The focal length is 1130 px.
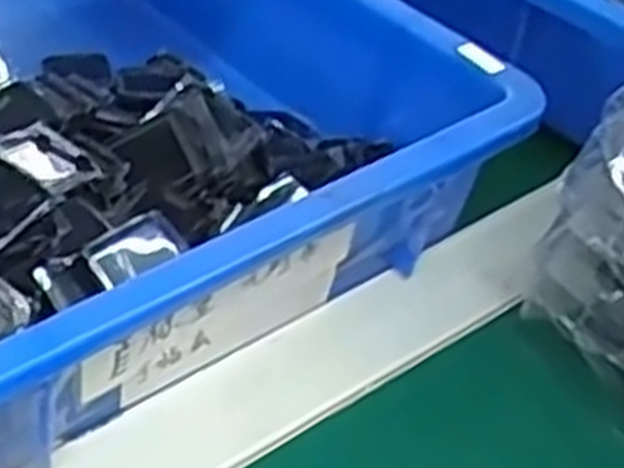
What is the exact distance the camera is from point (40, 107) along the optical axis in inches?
18.87

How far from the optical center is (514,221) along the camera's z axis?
1.553 ft

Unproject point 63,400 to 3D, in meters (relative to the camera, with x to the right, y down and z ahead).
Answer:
(-0.083, 0.056, 0.369)

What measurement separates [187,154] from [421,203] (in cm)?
9.0

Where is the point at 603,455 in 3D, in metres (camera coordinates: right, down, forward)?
(0.103, 0.081, 0.443)

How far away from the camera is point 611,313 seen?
1.384 ft

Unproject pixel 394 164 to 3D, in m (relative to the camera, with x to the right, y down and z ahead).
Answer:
(0.028, -0.025, 0.412)

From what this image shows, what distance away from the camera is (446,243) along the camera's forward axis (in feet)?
1.569

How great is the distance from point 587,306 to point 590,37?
0.139 meters

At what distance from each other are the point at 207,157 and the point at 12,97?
3.98 inches

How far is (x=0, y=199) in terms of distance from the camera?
1.206 ft

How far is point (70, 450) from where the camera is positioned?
15.00 inches

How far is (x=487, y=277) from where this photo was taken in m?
0.479

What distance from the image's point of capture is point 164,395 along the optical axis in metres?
0.403

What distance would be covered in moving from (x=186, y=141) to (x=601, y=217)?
0.151m

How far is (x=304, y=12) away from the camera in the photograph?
20.82 inches
